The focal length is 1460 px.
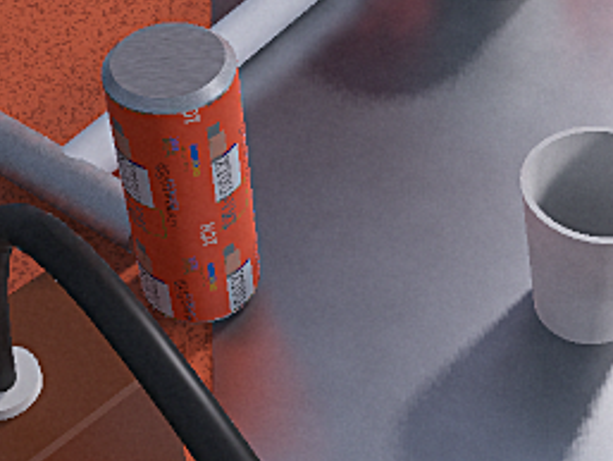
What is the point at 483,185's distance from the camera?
27.55 inches

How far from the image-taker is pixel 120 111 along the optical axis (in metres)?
0.562

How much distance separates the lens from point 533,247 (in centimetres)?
60.5

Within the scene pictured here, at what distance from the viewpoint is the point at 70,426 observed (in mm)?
514

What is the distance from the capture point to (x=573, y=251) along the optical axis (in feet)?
1.903

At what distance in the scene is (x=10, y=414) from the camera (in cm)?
51.7

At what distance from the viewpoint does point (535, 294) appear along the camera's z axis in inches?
24.96

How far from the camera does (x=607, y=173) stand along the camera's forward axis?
0.625m
